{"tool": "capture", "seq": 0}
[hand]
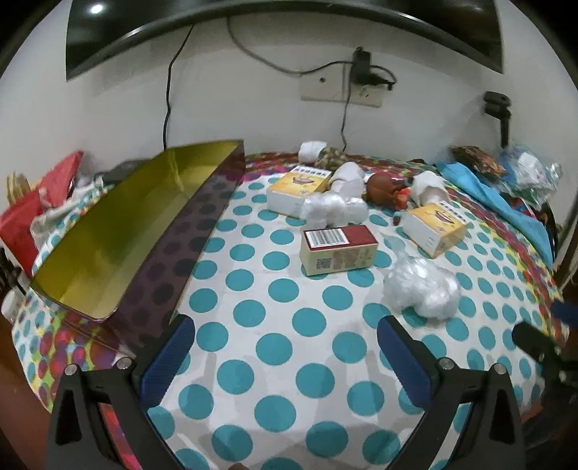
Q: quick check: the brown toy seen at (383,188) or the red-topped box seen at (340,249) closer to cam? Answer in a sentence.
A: The red-topped box is closer to the camera.
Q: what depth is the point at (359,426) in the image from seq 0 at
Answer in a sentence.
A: I'd say 97 mm.
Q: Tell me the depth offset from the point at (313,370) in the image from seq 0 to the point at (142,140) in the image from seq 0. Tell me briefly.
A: About 279 mm further away.
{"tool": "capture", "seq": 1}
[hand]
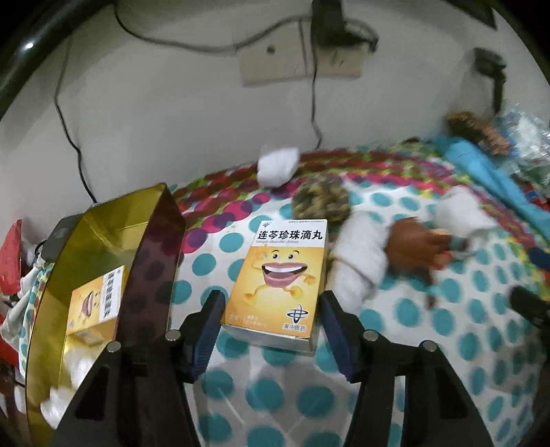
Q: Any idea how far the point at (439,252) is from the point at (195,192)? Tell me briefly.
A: Approximately 287 mm.
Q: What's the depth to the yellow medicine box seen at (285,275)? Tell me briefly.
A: About 127 mm from the camera.
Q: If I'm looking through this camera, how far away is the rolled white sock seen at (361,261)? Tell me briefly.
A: Close to 125 mm.
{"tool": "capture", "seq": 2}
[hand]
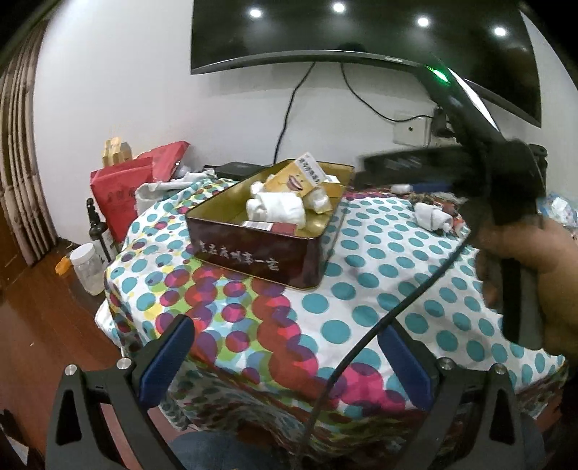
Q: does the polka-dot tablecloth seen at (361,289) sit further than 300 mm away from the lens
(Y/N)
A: N
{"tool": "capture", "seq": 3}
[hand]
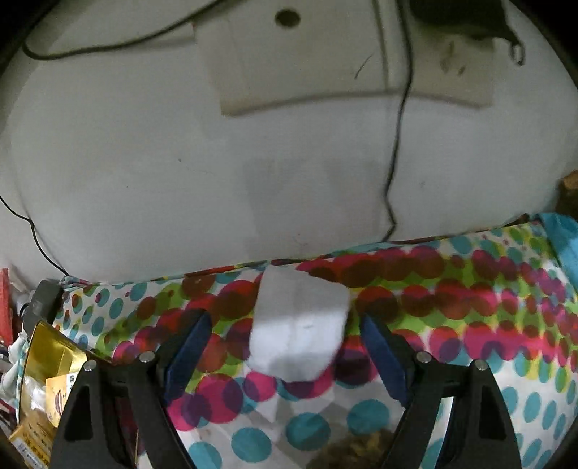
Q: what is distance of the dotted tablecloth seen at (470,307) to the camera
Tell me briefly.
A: About 114 mm.
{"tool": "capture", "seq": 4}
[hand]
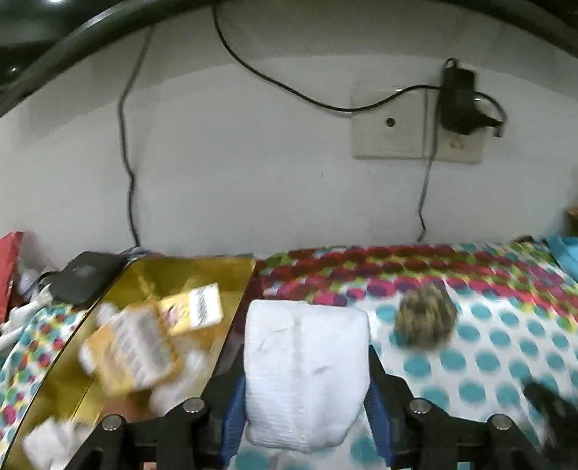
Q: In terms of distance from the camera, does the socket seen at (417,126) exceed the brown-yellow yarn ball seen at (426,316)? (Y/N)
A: Y
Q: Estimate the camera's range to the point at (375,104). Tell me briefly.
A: About 275 mm from the camera.
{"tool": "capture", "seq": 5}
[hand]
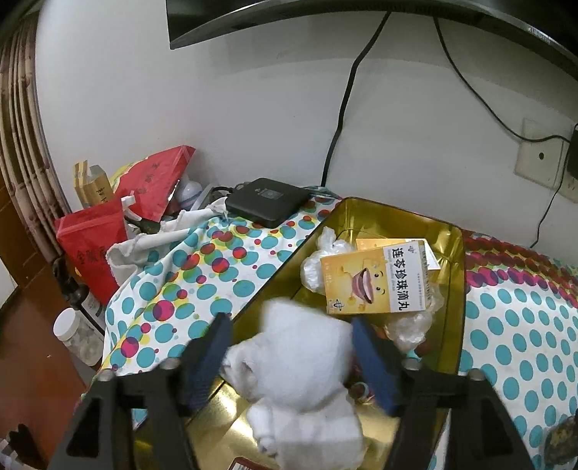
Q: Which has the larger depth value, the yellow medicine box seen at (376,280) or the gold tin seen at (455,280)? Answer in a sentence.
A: It would be the gold tin.
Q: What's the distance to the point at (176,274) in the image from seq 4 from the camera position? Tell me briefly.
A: Roughly 291 mm.
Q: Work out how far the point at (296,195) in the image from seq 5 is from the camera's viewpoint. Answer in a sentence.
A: That's 385 mm.
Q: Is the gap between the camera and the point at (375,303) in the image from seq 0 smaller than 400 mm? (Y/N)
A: Y
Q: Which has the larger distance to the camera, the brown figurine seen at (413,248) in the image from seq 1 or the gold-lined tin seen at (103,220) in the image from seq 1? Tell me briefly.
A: The gold-lined tin, by depth.
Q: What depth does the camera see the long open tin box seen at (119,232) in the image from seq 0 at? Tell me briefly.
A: Approximately 240 mm.
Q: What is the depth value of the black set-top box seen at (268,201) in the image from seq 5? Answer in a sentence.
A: The camera is 369 mm from the black set-top box seen at (268,201) in the image from seq 5.
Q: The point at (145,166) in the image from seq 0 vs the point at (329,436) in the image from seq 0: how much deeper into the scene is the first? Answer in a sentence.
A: The gap is 198 mm.
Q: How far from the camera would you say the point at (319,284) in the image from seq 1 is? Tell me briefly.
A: Depth: 120 mm.
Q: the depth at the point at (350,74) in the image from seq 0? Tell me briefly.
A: About 319 mm from the camera.
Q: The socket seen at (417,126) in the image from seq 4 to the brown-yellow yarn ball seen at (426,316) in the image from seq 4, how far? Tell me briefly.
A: 214 mm or so.
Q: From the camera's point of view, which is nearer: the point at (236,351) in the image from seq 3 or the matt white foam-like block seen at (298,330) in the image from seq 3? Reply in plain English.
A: the matt white foam-like block seen at (298,330) in the image from seq 3
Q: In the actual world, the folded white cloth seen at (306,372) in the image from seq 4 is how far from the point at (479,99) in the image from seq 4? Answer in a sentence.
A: They're about 351 mm apart.
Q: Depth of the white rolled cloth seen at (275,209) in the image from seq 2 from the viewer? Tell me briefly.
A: About 258 mm.
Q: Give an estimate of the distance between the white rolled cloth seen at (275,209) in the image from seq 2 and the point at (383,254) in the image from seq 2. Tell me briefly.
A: Approximately 144 mm.
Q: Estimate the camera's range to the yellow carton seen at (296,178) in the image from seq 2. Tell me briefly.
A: Roughly 317 mm.
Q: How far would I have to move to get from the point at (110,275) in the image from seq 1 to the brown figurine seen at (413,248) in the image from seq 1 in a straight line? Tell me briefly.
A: 246 mm or so.
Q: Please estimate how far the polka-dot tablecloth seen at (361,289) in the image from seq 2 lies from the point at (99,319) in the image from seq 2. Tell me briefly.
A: Just about 479 mm.
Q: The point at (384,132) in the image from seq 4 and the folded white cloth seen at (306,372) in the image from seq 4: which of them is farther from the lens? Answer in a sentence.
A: The point at (384,132) in the image from seq 4 is farther.
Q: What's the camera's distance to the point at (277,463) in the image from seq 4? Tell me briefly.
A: Roughly 144 mm.
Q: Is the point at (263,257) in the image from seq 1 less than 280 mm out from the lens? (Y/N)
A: Y
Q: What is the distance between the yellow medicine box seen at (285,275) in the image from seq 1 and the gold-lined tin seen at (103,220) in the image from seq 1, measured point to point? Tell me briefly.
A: Roughly 257 mm in a straight line.
